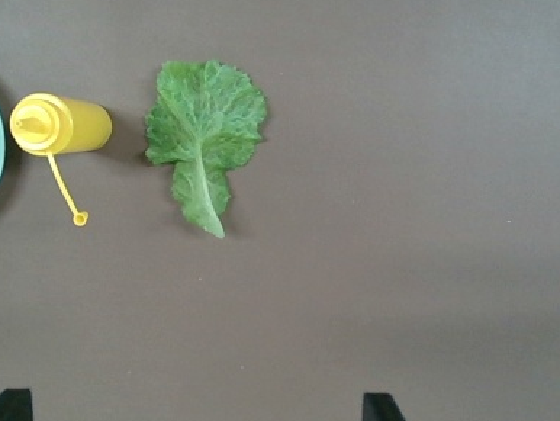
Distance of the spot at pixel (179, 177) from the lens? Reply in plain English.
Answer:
The depth of the spot at pixel (179, 177) is 548 millimetres.
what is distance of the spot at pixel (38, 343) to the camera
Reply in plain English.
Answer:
Along the camera's viewing axis, the spot at pixel (38, 343) is 581 millimetres out.
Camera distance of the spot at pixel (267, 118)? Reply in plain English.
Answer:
The distance from the camera to the spot at pixel (267, 118) is 560 millimetres.
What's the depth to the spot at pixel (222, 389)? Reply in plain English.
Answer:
The range from the camera to the spot at pixel (222, 389) is 600 millimetres.
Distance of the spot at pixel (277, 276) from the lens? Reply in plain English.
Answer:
Relative to the camera, the spot at pixel (277, 276) sits at a depth of 585 millimetres.
